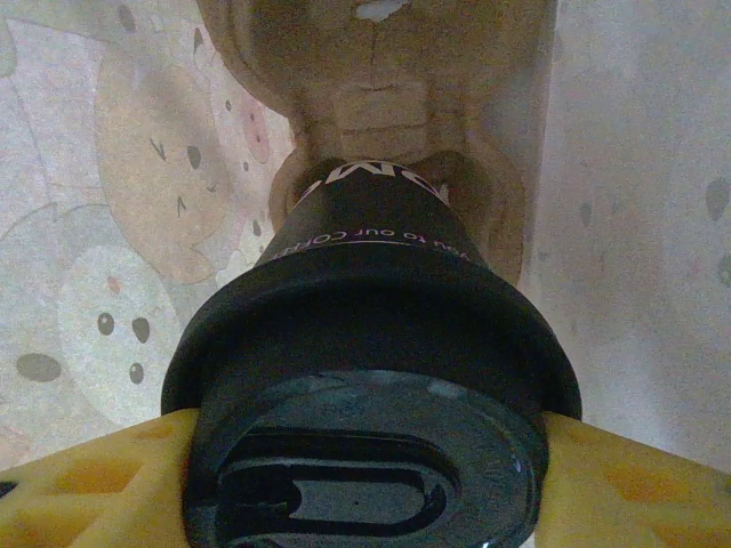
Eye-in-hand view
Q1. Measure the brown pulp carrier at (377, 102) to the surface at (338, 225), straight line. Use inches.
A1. Just about 3.0 in.

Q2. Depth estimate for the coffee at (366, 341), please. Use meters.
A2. Roughly 0.069 m.

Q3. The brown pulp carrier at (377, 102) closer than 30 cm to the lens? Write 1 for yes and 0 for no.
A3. 1

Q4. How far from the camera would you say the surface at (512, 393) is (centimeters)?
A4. That's 7.2 cm.

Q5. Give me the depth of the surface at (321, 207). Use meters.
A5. Somewhere near 0.112 m.

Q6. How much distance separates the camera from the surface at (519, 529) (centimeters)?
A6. Its depth is about 8.5 cm.

